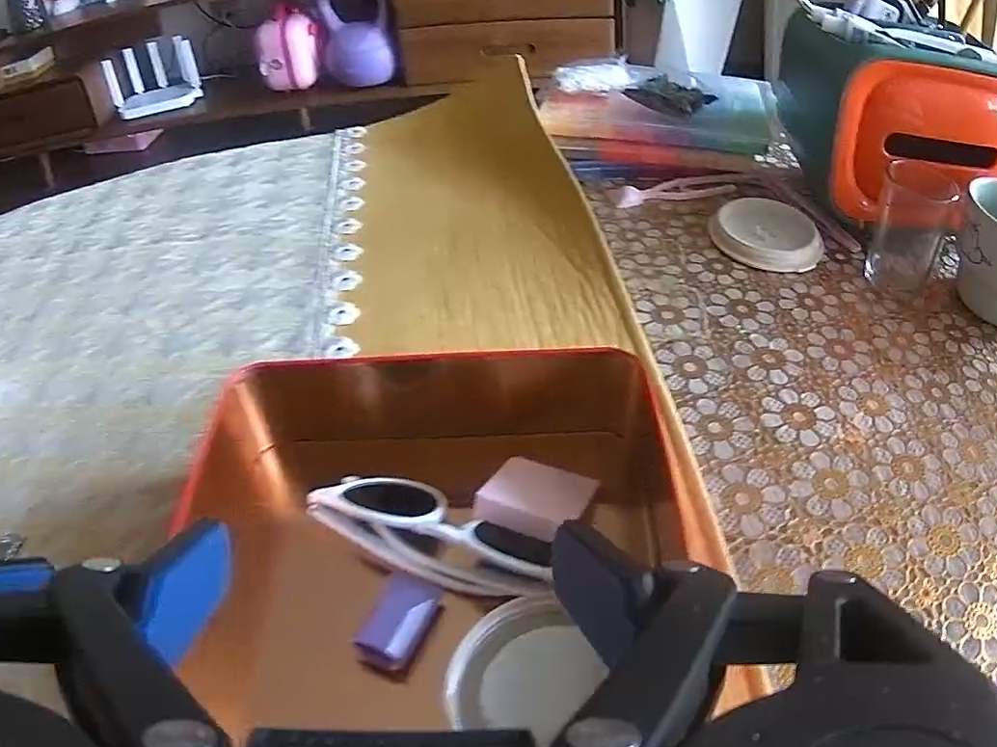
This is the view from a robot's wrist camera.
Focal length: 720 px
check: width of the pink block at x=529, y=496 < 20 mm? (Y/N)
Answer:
N
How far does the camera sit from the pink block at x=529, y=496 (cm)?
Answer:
about 28.5 cm
